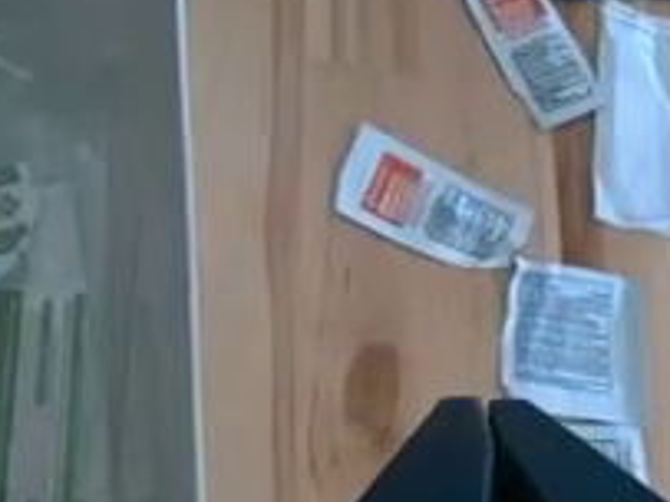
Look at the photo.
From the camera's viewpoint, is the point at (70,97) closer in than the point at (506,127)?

yes

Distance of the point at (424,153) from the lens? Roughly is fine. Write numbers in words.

three hundred forty-four millimetres

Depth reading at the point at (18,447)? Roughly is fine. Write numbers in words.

two hundred seventy-one millimetres

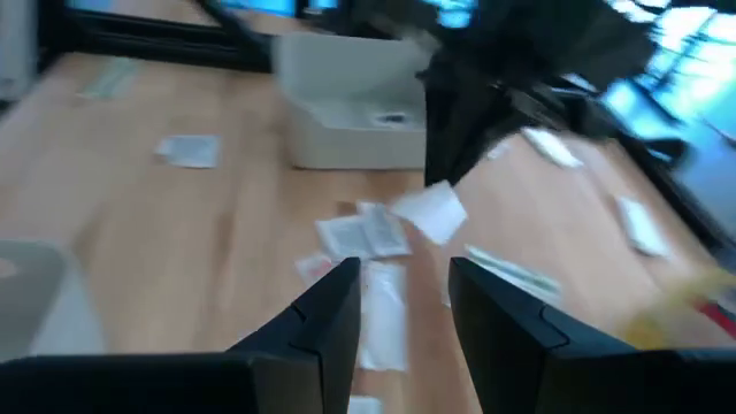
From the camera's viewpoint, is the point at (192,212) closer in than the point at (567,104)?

no

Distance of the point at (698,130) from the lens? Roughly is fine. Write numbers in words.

two thousand five hundred forty-three millimetres

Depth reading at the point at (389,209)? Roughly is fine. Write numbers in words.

three hundred sixty-three millimetres

